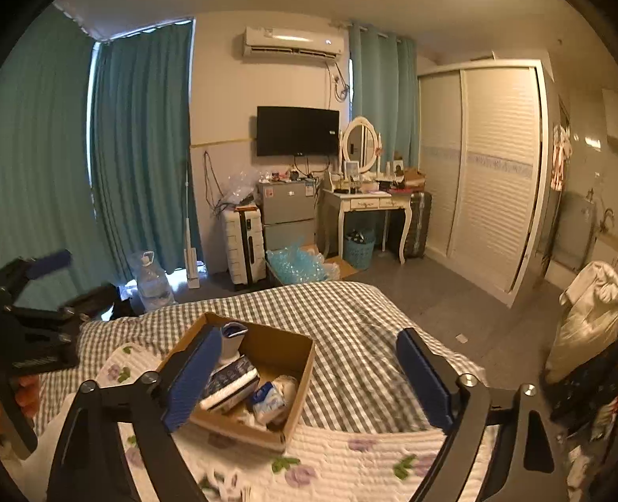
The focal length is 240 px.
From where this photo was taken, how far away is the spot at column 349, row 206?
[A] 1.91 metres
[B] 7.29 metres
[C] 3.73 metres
A
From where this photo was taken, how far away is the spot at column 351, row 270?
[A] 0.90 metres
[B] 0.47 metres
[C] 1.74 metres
C
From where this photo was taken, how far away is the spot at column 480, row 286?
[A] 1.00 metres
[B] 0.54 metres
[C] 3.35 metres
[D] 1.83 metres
D
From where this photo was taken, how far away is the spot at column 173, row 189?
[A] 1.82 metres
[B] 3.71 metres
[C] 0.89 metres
A
